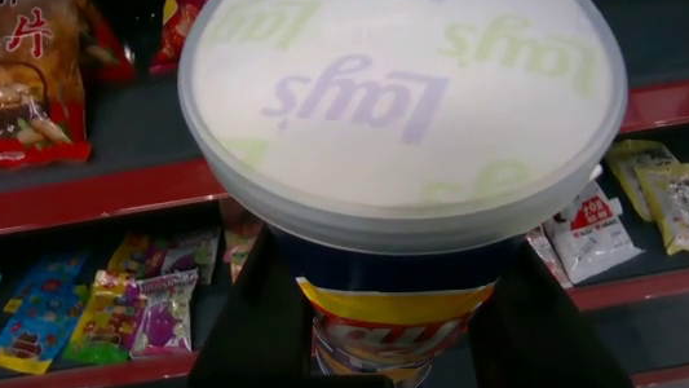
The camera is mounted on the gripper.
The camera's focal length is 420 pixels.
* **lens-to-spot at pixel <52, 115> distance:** 16 in
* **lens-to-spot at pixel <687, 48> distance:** 16 in
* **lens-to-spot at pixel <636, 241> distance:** 29 in
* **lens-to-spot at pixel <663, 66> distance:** 15 in
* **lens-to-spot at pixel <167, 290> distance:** 29 in
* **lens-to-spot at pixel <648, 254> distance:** 28 in
